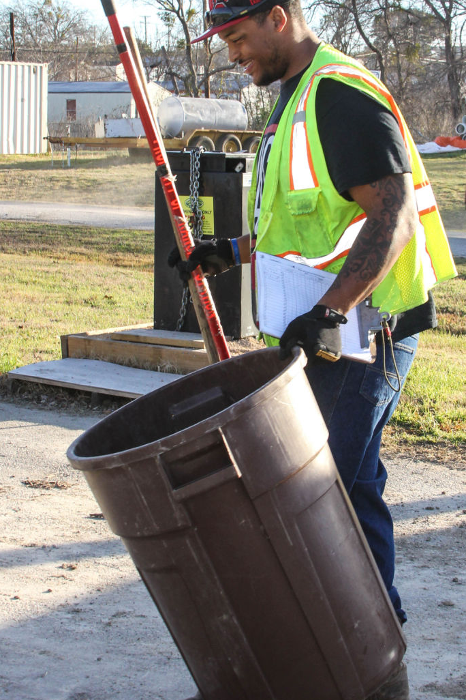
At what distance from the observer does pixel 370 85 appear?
272cm

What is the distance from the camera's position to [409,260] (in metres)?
2.87

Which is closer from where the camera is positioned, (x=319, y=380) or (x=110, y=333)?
(x=319, y=380)

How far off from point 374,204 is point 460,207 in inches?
809

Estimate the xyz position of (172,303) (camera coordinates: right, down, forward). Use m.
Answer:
(-0.39, -0.31, 7.04)

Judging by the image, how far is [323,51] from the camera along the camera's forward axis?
9.32 feet

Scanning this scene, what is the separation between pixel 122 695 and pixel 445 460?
2668 millimetres

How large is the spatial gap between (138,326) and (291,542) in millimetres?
4990

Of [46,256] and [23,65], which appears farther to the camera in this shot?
[23,65]

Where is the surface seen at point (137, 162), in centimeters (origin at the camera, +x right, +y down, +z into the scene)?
(-277, -541, 3087)

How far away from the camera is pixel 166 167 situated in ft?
12.4

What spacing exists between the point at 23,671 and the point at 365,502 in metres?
1.10

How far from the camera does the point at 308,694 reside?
2.50 meters

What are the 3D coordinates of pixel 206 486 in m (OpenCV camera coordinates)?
(-0.06, 0.29, 2.32)

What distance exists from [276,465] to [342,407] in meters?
0.53

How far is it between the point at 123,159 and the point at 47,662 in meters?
29.3

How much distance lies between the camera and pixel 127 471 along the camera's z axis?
2371 mm

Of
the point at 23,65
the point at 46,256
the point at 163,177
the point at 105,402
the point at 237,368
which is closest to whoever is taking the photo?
the point at 237,368

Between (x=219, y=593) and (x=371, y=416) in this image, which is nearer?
(x=219, y=593)

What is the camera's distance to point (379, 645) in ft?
8.47

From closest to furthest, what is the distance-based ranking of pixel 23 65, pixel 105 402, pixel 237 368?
pixel 237 368
pixel 105 402
pixel 23 65

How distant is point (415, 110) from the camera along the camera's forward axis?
46998mm

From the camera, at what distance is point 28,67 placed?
116 feet
